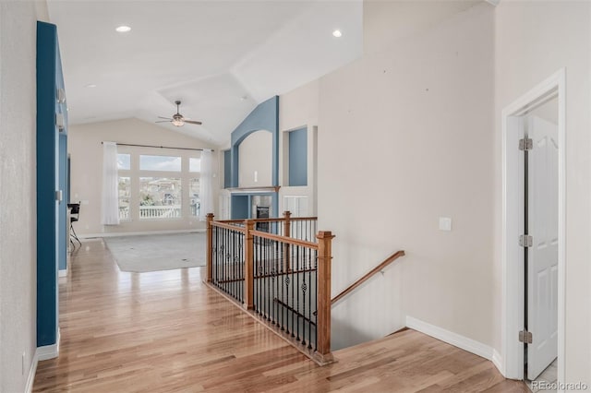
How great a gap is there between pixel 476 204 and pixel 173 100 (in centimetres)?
779

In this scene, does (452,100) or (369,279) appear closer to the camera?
(452,100)

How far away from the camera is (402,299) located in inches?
145

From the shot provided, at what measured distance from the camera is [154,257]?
7352 millimetres

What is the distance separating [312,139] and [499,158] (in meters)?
4.96

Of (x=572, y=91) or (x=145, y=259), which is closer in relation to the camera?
(x=572, y=91)

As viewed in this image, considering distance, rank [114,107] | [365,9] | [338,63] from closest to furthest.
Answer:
[365,9], [338,63], [114,107]

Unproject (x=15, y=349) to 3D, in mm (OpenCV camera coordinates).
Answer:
(-1463, 798, 1860)

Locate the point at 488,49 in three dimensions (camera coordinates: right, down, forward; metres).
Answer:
(1.56, -1.19, 2.88)

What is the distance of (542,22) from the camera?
6.66ft

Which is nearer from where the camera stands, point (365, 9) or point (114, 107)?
point (365, 9)

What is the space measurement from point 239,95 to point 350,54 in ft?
11.9

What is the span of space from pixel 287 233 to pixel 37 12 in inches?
181

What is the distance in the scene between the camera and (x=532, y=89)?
2160mm

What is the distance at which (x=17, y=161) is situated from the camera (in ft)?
6.33

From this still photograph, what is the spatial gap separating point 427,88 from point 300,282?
155 inches

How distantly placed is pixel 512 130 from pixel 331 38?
12.6 feet

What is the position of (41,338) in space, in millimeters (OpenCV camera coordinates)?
(-1998, 1113, 2799)

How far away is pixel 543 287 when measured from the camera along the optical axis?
2.73m

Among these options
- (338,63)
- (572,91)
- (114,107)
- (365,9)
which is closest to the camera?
(572,91)

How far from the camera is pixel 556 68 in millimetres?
1855

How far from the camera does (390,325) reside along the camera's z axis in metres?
3.84

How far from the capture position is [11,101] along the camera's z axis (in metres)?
1.76
